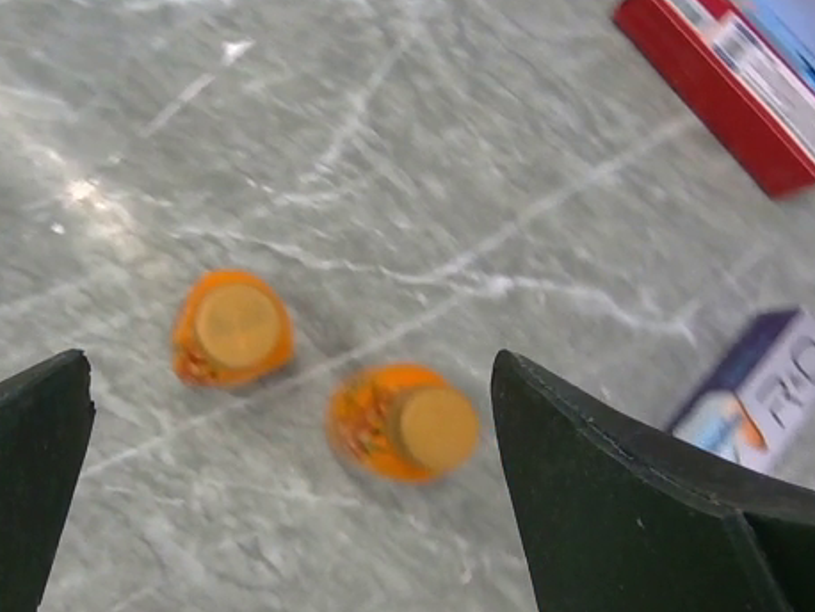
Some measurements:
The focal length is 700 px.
Which is more compact in actual size, the red box at pixel 702,45 or the cap at pixel 239,321?
Answer:
The cap
I need the cap at pixel 239,321 at the red box at pixel 702,45. Do I move it left or right in the picture?
Answer:
Right
Would a person carrying the orange bottle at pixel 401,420 over to the cap at pixel 239,321 have to move it toward the right or the left side of the photo?
Answer:
Left
The cap at pixel 239,321 remains still. In the picture, must the orange bottle travel down or up to get to it?
Answer:
Up
For moving the orange bottle to the red box at pixel 702,45, state the direction in the image: up or down.
Answer:
Up
The red box at pixel 702,45 doesn't move, so does the cap at pixel 239,321 have to travel farther from the camera or closer to the camera to get to it?
Answer:
Farther
Does the orange bottle have to move farther from or closer to the camera to get to the red box at pixel 702,45?
Answer:
Farther
